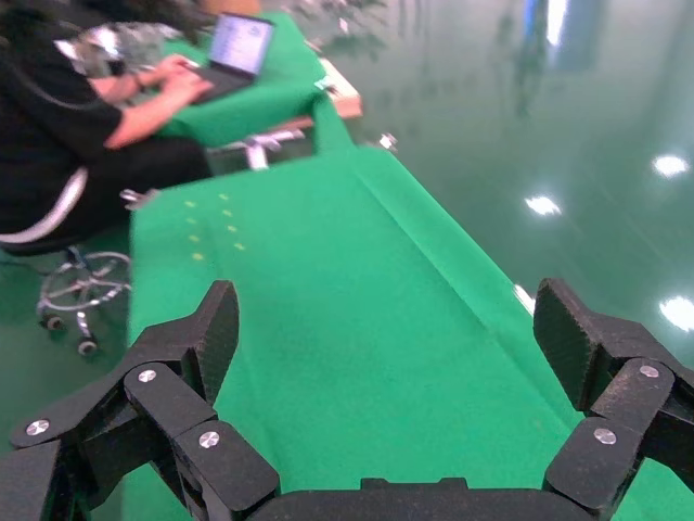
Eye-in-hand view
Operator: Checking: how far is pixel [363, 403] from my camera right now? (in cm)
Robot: Approximately 57.4 cm
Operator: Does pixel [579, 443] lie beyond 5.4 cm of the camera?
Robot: Yes
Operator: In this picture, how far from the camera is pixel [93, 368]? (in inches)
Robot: Approximately 51.1 in
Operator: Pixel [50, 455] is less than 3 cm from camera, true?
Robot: No
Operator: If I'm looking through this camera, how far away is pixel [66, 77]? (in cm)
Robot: Approximately 105.7 cm
